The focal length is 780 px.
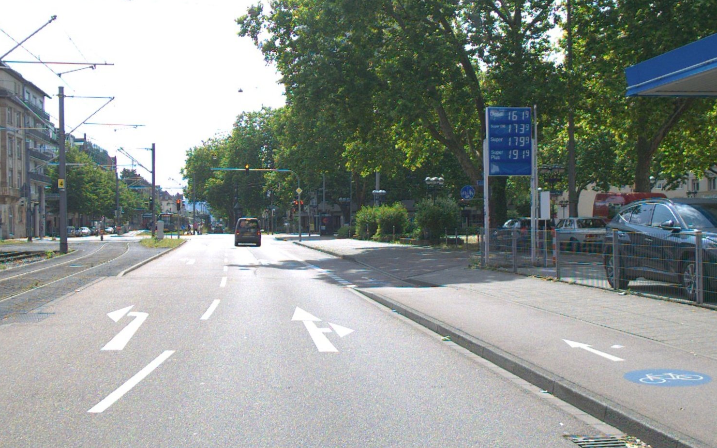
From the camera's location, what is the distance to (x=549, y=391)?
7327mm

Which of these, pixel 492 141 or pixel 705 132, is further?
pixel 705 132

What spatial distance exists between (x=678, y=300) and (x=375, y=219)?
154 ft

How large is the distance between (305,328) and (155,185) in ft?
177

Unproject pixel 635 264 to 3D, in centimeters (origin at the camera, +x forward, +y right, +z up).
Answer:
(1379, 483, -68)

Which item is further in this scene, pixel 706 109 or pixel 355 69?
pixel 706 109

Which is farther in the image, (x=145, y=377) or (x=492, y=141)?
(x=492, y=141)

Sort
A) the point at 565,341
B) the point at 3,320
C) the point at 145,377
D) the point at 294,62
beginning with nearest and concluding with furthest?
1. the point at 145,377
2. the point at 565,341
3. the point at 3,320
4. the point at 294,62

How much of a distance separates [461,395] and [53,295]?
11236 millimetres

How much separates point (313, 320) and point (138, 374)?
15.7ft

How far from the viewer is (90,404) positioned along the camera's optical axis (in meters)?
6.44

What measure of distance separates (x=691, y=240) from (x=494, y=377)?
224 inches

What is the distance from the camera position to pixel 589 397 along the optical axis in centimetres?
673

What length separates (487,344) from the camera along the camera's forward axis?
937 cm

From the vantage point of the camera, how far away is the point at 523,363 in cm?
823

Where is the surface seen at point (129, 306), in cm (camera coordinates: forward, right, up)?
(1356, -402, -139)

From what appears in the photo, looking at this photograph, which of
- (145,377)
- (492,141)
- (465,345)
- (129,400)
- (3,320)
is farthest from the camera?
(492,141)

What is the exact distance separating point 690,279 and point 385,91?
25.8 m

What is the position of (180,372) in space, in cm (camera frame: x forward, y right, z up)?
(785, -180, -144)

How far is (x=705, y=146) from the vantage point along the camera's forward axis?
4749 cm

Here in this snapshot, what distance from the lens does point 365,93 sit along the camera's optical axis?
3666 centimetres

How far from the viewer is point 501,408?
6.63 meters

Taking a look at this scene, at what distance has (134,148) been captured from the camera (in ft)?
204
